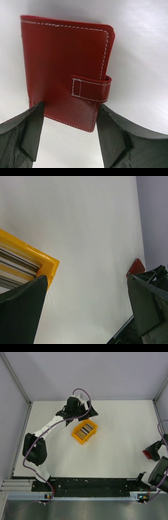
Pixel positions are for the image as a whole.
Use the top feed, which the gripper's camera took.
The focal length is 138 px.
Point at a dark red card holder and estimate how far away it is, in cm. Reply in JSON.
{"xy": [62, 63], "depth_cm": 11.7}
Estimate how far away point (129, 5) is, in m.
0.101
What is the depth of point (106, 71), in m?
0.129
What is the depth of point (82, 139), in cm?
18.0
